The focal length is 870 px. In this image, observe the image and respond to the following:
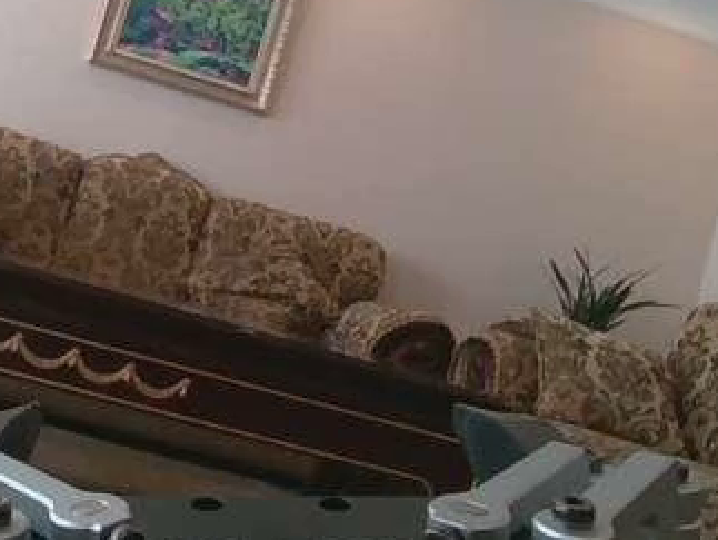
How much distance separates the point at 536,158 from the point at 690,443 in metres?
1.748

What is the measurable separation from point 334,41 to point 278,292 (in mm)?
1261

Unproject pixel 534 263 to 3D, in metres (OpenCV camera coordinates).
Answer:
(0.768, -0.037, 4.104)

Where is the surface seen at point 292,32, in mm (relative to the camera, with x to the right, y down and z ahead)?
(-296, -1054, 3804)

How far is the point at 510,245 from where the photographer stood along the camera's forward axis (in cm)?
407.5

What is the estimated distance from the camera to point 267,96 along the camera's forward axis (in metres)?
3.767

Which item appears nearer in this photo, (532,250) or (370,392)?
(370,392)

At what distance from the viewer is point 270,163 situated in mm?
3783

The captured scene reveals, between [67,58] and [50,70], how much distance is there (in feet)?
0.296

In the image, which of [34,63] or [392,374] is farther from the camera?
[34,63]

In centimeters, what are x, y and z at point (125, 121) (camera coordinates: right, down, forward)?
(-99.8, -64.0, 360.7)

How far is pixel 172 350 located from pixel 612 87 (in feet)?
10.359

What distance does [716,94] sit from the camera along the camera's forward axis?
4.365 meters

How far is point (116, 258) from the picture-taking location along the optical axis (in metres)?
3.278

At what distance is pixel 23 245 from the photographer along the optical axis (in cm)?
299.8

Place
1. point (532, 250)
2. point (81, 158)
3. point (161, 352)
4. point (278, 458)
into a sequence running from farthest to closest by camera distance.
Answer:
point (532, 250) > point (81, 158) > point (278, 458) > point (161, 352)

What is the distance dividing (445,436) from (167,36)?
2495 millimetres

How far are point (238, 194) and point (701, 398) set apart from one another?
75.87 inches

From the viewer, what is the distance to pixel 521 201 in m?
4.091

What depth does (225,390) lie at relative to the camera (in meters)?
1.664

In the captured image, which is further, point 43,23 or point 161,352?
point 43,23

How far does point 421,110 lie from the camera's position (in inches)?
156.21

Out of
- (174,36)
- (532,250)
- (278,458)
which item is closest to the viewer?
(278,458)
